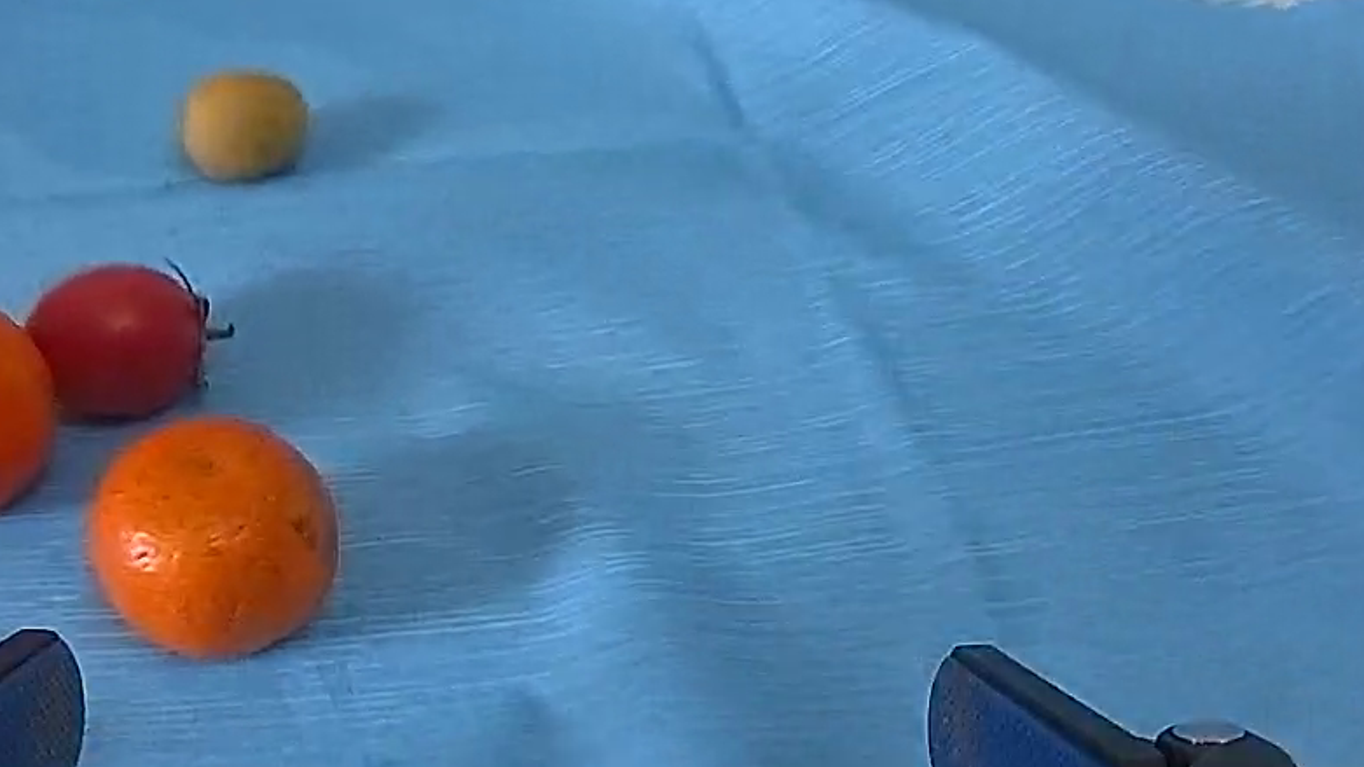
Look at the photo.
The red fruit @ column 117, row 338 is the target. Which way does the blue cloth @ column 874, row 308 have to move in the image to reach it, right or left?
left

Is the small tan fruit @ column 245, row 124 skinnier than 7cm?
Yes.

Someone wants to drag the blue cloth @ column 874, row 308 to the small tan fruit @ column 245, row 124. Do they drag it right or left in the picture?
left

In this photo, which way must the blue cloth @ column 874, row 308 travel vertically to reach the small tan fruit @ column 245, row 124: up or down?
up

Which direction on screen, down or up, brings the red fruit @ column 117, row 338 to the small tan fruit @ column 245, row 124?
up

